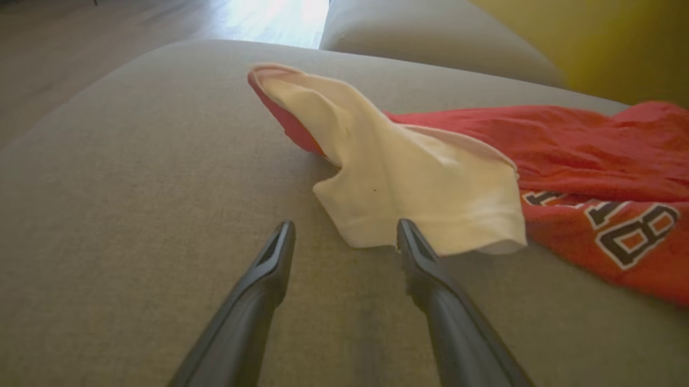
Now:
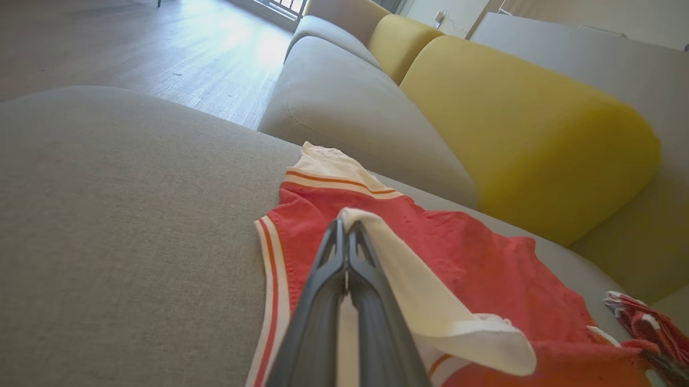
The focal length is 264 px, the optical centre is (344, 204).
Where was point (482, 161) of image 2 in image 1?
[567, 43]
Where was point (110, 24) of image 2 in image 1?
[176, 22]
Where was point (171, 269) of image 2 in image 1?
[265, 119]
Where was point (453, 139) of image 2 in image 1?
[529, 29]
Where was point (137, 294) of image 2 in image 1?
[246, 132]
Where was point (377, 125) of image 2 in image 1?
[431, 27]
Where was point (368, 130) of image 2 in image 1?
[423, 33]
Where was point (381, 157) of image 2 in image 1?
[440, 57]
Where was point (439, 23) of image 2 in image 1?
out of view
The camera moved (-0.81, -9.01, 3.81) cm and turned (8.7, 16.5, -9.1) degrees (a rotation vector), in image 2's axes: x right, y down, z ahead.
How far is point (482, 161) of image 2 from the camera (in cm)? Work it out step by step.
Match in image 1: (567, 43)
Lens distortion: too large to triangulate
Depth by eye ≈ 77.8 cm
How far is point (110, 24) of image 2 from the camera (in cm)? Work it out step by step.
Match in image 1: (176, 22)
Lens distortion: too large to triangulate
Depth by eye ≈ 119.8 cm
